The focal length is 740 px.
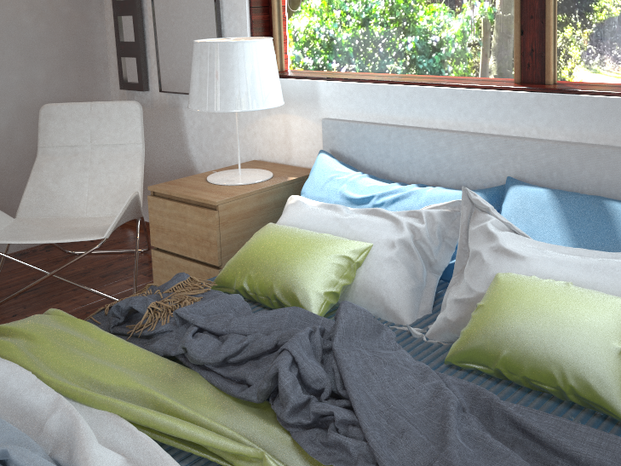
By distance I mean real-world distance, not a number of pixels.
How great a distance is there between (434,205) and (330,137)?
85 cm

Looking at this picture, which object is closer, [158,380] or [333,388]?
[333,388]

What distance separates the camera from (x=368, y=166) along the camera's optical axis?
3045 mm

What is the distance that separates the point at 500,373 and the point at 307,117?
1.68 meters

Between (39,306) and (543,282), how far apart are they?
7.34ft

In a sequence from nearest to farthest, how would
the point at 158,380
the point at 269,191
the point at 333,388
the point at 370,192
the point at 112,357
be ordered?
1. the point at 333,388
2. the point at 158,380
3. the point at 112,357
4. the point at 370,192
5. the point at 269,191

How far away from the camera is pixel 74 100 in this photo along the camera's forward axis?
4087 millimetres

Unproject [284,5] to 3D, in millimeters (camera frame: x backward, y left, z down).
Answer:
(-3365, 122, -1056)

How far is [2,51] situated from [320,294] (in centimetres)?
244

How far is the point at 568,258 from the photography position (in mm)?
1995

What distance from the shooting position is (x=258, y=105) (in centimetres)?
292

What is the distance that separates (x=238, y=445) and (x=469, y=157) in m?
1.52

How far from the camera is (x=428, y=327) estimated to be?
2.21 metres

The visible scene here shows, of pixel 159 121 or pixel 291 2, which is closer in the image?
pixel 291 2

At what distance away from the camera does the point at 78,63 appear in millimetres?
4056

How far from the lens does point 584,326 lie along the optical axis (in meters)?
1.76

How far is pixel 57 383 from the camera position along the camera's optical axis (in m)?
1.83

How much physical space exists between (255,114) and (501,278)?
1.78 m

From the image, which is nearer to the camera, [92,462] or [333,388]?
[92,462]

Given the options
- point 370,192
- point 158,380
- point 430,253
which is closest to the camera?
point 158,380

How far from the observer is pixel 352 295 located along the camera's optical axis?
2.34 m

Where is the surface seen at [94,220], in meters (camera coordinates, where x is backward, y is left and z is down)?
(-3.53, 1.00, -0.07)

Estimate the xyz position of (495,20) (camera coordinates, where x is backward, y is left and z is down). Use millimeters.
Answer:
(-2676, -693, -789)
